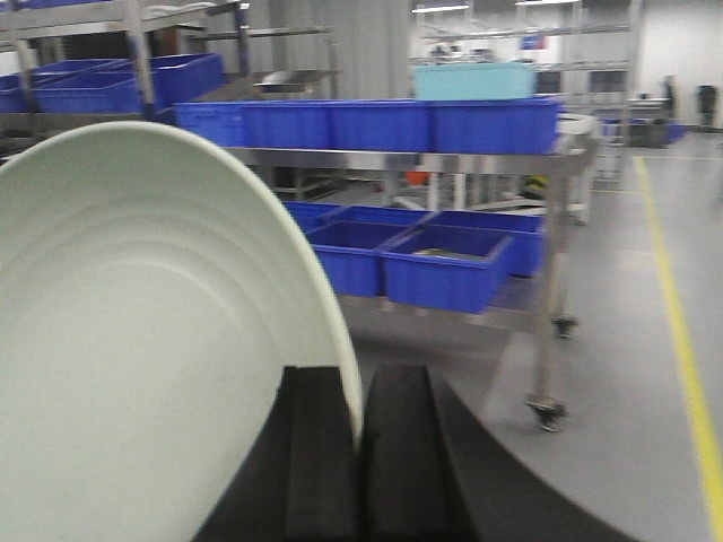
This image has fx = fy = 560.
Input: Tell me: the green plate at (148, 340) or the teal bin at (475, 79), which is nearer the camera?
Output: green plate
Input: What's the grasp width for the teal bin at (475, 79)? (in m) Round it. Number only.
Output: 0.10
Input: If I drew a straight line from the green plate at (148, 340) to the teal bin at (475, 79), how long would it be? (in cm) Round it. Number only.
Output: 148
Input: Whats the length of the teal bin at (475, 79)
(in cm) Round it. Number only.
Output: 33
